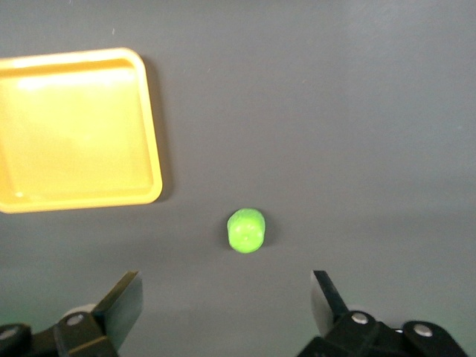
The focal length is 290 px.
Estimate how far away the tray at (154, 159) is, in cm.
50.9
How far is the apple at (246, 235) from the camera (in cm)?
52.2
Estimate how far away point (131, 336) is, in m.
0.636
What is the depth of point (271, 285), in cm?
59.7
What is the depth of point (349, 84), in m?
0.497
